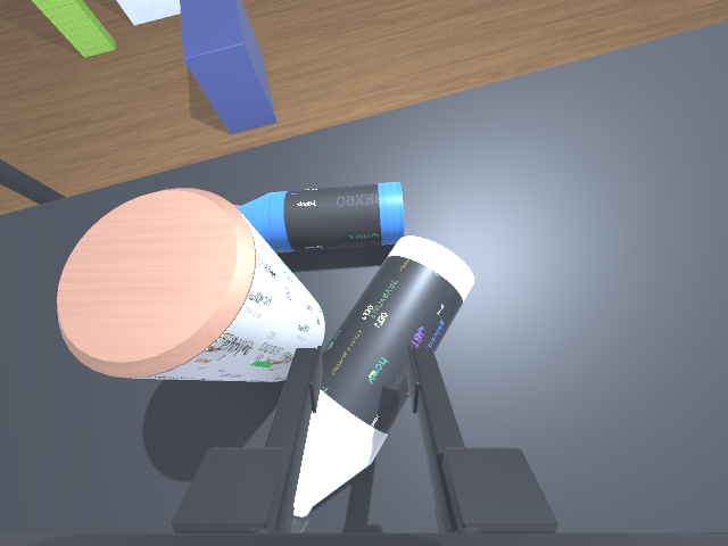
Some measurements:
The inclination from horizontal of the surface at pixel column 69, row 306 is 0 degrees.
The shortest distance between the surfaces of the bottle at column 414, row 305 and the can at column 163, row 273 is 0.8 centimetres.
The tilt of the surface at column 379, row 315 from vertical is 74 degrees.
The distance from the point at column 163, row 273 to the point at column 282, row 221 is 10.6 centimetres.
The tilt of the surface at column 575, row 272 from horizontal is 0 degrees.
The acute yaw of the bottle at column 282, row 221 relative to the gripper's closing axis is 2 degrees.
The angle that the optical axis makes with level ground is 69 degrees.
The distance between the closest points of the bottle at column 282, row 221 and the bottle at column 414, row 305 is 0.5 centimetres.
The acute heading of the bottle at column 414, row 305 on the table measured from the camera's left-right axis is 56 degrees.
